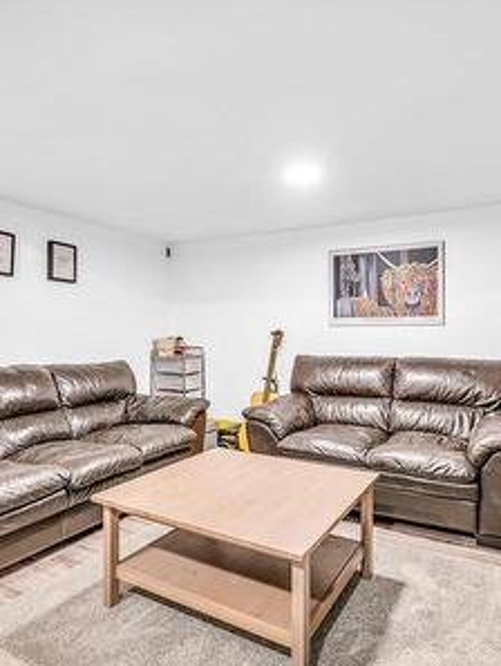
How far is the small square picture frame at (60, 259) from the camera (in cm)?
376.4
